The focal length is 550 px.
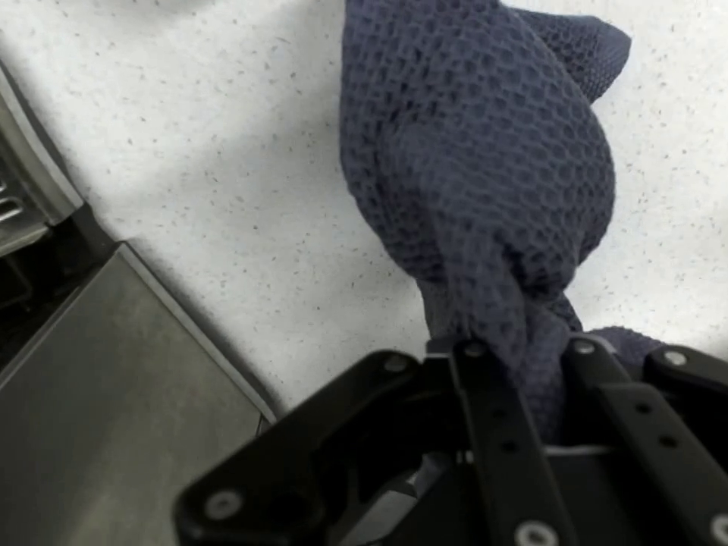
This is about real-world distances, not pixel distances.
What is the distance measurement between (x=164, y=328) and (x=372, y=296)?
11.9 cm

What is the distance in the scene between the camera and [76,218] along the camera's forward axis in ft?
0.910

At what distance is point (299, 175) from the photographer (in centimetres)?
29.3

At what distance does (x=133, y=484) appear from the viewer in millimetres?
230

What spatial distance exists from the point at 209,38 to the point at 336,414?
21.2 cm

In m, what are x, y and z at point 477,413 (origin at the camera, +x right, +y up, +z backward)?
(0.020, -0.025, -0.096)

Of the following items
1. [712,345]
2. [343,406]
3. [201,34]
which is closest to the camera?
[343,406]

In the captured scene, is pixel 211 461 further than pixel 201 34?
Yes

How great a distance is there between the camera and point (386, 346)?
0.360 m

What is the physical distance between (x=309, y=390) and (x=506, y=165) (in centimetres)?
27.8

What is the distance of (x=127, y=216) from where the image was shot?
0.993ft

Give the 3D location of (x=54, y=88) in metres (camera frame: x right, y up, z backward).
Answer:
(-0.143, 0.086, -0.266)

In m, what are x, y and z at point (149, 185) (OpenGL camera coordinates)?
(-0.111, 0.045, -0.293)

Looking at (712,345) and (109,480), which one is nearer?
(109,480)

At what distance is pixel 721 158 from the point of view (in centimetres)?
29.6

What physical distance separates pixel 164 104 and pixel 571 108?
0.205 meters

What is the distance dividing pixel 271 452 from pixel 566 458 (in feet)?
0.163

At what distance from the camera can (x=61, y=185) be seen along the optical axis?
259 mm

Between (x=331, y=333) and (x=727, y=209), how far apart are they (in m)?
0.250

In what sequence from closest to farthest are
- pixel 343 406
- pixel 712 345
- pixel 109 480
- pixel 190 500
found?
pixel 190 500 < pixel 343 406 < pixel 109 480 < pixel 712 345

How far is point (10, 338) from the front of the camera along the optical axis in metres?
0.287

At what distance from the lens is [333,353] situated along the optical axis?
36.2cm

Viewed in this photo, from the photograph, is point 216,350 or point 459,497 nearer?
point 459,497
